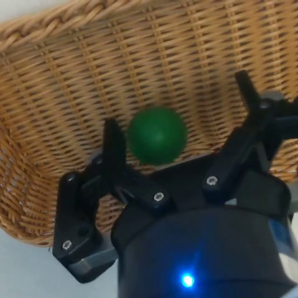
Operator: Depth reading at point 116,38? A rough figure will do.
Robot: 26 centimeters
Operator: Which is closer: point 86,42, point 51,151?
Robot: point 86,42
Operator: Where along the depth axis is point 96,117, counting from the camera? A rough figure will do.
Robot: 30 centimeters
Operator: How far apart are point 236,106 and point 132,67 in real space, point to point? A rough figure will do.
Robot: 9 centimeters
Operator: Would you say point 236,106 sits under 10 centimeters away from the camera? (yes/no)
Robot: no
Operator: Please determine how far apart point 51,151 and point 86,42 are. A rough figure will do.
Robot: 10 centimeters
